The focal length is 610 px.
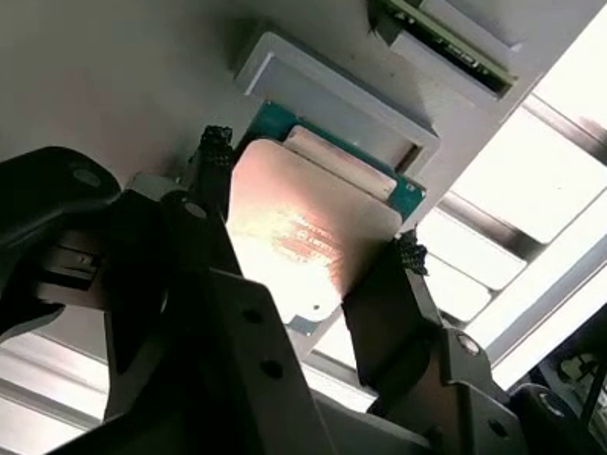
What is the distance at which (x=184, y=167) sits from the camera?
18.4cm

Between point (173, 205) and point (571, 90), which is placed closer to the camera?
point (173, 205)

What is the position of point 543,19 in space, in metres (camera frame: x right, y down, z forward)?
(0.063, -0.055, 0.169)

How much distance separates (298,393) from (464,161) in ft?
0.421

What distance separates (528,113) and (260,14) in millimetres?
86

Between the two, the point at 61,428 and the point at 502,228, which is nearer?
the point at 502,228

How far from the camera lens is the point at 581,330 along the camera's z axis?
1.267 m

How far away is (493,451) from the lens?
8.7cm

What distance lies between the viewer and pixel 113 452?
2.57 inches

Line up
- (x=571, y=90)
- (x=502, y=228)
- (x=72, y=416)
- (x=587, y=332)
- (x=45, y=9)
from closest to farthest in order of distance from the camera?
1. (x=45, y=9)
2. (x=571, y=90)
3. (x=502, y=228)
4. (x=72, y=416)
5. (x=587, y=332)

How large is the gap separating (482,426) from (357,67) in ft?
0.361

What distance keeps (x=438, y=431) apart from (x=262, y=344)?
3.4 cm

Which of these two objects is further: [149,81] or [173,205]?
[149,81]

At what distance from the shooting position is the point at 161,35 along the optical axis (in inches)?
6.50

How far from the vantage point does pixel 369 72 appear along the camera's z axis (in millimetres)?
173

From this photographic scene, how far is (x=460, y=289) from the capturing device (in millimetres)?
222

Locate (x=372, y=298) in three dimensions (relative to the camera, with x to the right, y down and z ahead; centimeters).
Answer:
(1.6, 1.7, 14.7)

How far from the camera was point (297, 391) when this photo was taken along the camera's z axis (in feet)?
0.252

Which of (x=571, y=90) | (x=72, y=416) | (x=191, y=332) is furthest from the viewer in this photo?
(x=72, y=416)

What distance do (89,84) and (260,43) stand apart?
52 millimetres

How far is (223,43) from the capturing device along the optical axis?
6.57 inches

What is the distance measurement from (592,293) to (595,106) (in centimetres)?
7.2

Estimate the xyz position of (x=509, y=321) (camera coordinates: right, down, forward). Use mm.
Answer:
(76, 35, 230)
